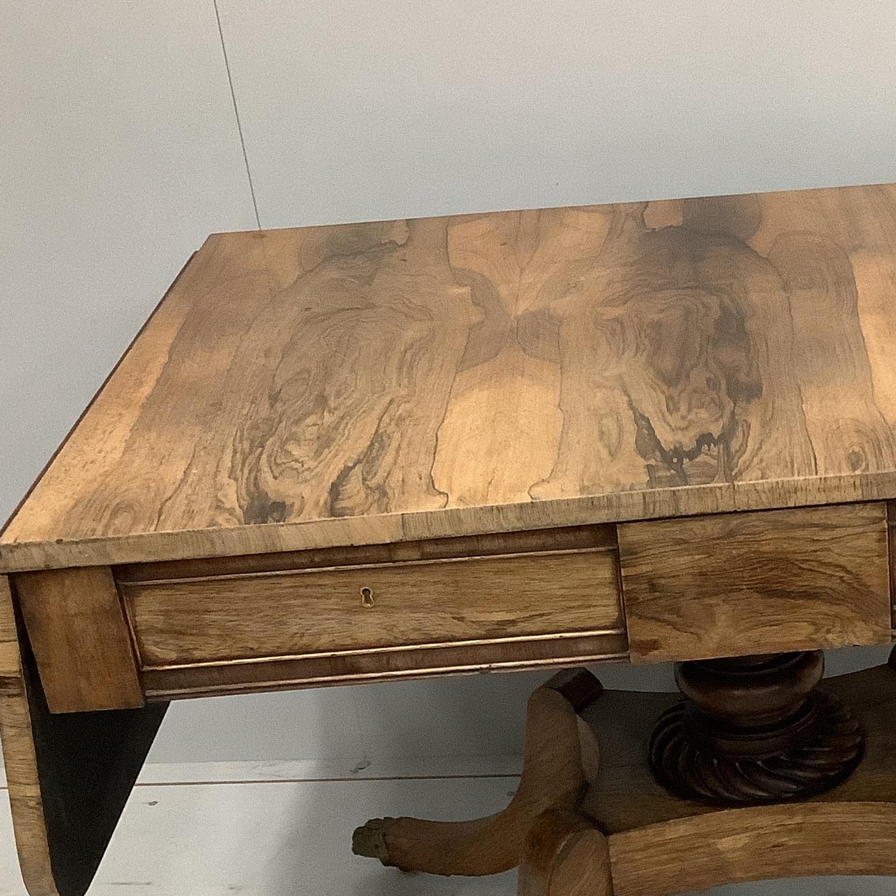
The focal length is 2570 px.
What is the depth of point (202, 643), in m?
1.595
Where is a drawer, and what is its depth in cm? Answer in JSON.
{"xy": [374, 612], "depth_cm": 158.6}
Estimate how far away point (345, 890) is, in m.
2.293
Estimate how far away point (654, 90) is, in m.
2.173
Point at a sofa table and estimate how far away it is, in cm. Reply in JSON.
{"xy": [746, 556], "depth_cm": 157.7}
